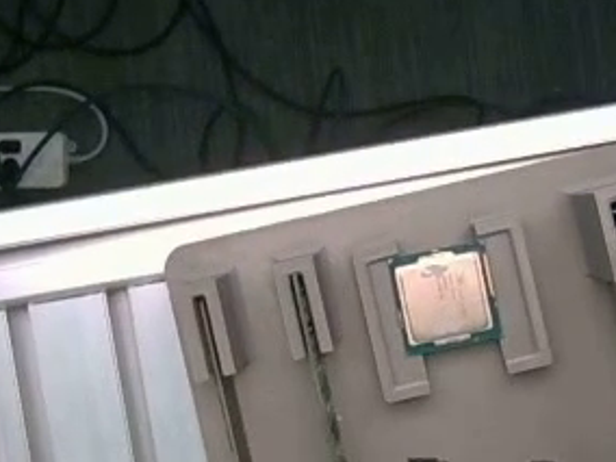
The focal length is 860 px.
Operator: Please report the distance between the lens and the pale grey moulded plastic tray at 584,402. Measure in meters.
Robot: 0.325
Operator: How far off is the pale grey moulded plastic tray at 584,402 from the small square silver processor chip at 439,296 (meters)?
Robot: 0.072
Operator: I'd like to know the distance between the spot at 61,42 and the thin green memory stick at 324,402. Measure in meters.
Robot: 0.973
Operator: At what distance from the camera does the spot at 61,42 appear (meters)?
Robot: 1.178
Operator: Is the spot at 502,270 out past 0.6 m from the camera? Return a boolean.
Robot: False
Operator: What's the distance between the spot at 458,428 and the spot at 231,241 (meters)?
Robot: 0.113
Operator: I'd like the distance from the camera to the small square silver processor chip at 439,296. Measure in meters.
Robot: 0.319
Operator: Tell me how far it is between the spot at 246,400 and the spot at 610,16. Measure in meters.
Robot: 0.930
